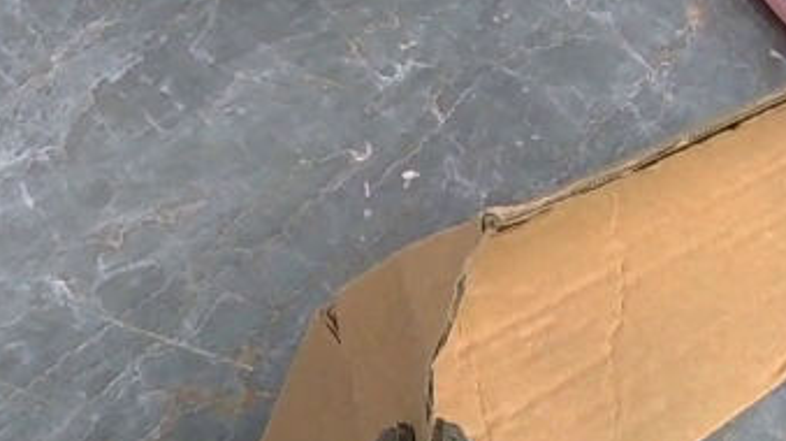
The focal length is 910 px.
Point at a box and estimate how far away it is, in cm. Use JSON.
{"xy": [592, 326], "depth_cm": 18.3}
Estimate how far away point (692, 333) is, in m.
0.191
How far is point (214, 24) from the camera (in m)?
0.418
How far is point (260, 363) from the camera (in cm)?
36.2
